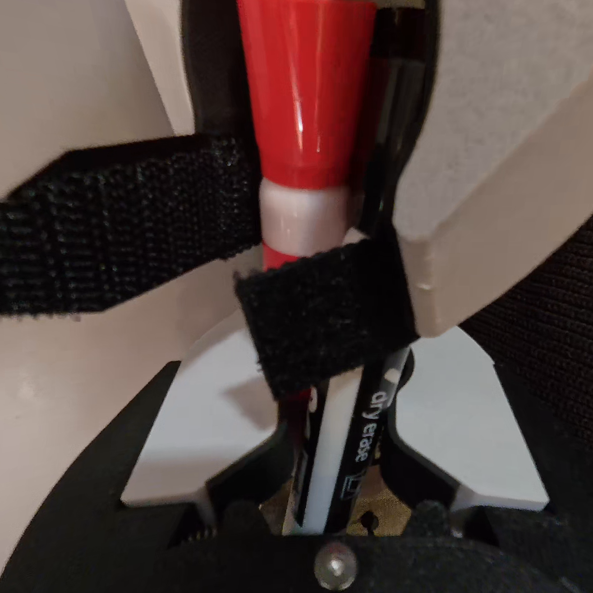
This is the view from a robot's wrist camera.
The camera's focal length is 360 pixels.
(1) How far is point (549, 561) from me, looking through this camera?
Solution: 0.047 metres
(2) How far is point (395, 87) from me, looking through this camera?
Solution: 0.048 metres
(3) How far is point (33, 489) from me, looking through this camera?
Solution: 0.170 metres
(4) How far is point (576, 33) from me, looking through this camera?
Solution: 0.025 metres
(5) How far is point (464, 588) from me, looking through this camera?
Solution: 0.043 metres
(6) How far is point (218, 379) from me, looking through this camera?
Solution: 0.089 metres
